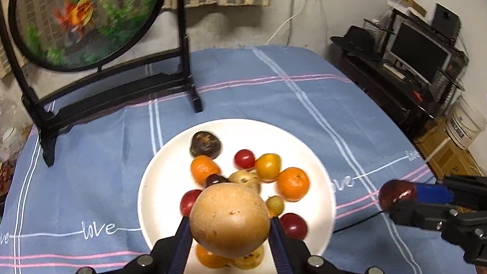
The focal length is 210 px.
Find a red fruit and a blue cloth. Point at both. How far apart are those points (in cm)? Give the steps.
Red fruit: at (185, 199), depth ~ 23.8 cm
Blue cloth: at (69, 215), depth ~ 25.0 cm
Offset across the image ~ 20.1 cm
Depth offset = 25.0 - 23.8 = 1.2 cm
Distance = sqrt(offset across the image**2 + depth offset**2) = sqrt(20.1**2 + 1.2**2) = 20.1 cm
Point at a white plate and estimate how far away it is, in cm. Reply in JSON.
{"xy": [168, 176], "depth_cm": 28.6}
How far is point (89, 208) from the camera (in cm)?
26.0
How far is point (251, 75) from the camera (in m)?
0.459
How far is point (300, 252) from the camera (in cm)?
8.4
